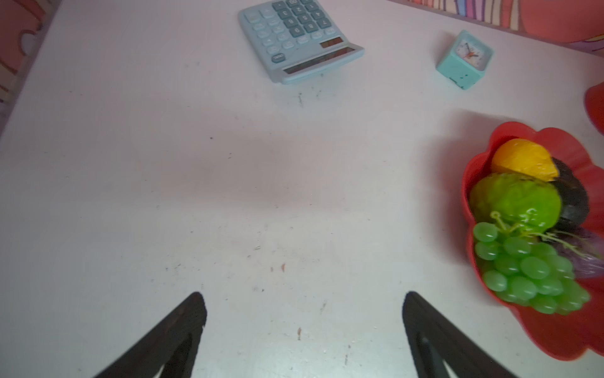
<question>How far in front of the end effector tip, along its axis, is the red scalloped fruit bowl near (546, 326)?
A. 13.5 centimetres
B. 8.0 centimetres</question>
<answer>B.</answer>
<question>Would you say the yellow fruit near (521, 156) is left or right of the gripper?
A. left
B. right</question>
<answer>B.</answer>
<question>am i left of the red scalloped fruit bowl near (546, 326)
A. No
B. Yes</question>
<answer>B.</answer>
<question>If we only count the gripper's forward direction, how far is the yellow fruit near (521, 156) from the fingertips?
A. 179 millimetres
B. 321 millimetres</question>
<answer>A.</answer>
